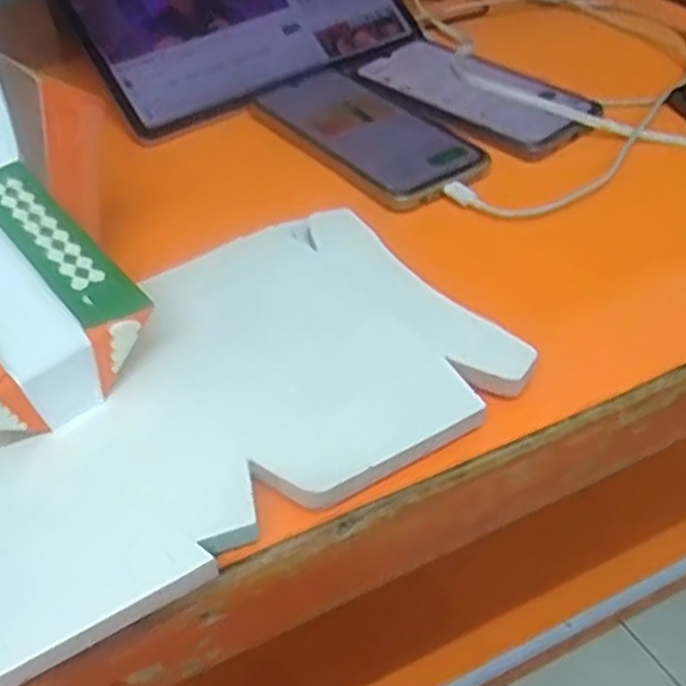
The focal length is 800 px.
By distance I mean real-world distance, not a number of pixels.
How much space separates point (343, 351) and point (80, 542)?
15.1 centimetres

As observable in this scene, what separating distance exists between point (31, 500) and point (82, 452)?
31 millimetres

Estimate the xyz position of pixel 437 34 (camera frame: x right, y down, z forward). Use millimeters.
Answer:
(71, -236, 671)

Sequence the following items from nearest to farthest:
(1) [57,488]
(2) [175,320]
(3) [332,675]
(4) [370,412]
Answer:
1. (1) [57,488]
2. (4) [370,412]
3. (2) [175,320]
4. (3) [332,675]

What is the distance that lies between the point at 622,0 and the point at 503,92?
0.731 feet

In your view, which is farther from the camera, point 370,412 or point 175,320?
point 175,320

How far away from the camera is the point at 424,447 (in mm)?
349

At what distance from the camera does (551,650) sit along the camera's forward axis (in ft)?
3.23

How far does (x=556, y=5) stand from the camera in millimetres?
715

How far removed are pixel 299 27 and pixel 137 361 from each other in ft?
1.19

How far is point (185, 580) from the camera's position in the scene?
11.59 inches

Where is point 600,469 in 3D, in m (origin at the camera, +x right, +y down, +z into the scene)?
(0.133, 0.067, 0.423)

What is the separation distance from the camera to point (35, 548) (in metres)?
0.30

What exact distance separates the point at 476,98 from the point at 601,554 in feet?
2.54

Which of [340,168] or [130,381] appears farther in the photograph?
[340,168]

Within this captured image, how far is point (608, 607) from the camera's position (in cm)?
101.5

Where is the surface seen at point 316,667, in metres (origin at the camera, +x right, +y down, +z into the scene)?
(-0.034, 0.421, 0.994)

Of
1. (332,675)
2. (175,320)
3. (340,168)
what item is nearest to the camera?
(175,320)

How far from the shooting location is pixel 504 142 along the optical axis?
547 millimetres

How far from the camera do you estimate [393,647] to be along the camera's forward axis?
3.360 ft

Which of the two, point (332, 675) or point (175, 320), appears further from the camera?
point (332, 675)

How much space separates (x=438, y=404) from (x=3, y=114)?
0.25 metres

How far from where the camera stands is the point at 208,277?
0.42m
